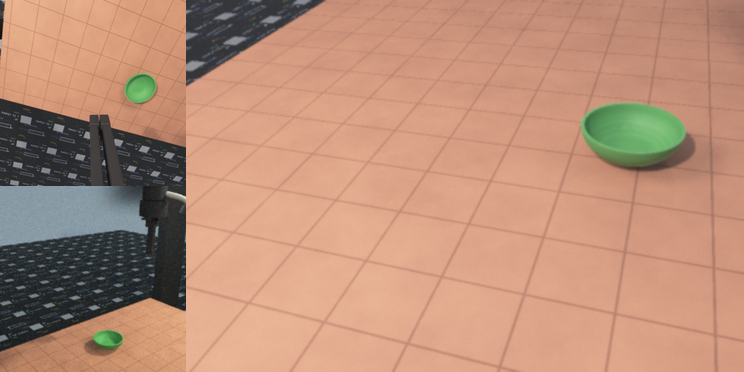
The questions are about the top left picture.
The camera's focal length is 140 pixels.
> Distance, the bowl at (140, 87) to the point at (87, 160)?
about 52.1 in
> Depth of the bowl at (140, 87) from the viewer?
about 16.1 in
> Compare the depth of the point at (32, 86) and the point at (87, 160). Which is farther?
the point at (87, 160)
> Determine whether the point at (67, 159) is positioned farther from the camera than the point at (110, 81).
yes
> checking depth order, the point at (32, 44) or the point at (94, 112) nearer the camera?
the point at (32, 44)
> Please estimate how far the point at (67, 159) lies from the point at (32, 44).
about 55.2 in
